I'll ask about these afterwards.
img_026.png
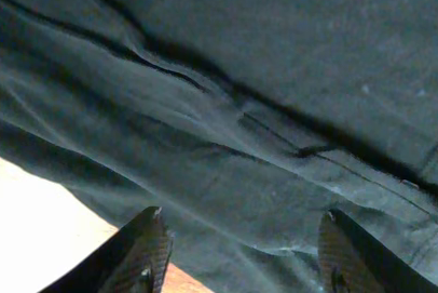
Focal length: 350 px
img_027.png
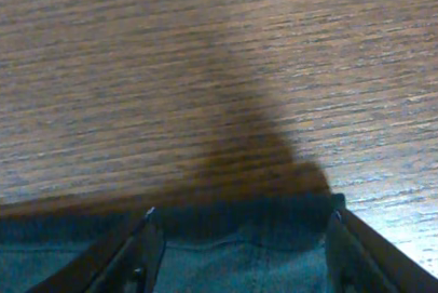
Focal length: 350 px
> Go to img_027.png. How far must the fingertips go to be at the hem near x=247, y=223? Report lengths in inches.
0.7 inches
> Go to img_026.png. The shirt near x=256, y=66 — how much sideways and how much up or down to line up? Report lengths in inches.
right by 0.3 inches, up by 0.6 inches
